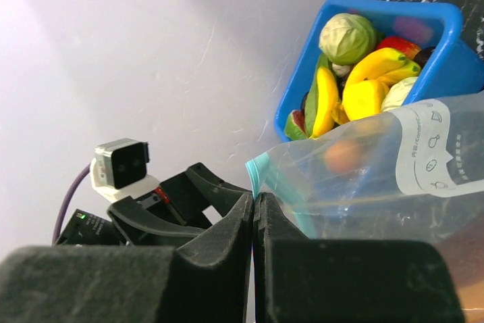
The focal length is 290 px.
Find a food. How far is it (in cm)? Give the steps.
Pixel: (347, 37)
Opposite edges: (325, 54), (368, 21)
Span in pixels = sqrt((368 - 325)^2 + (54 - 21)^2) = 54 px
Actual span: about 8.9 cm
Depth = focal length * actual span / span in pixels = 290 * 8.9 / 54 = 47.8 cm
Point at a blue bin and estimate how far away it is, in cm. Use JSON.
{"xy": [425, 23], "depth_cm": 37.5}
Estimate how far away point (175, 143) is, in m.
0.67
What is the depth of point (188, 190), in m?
0.32
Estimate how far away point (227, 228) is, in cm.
9.9
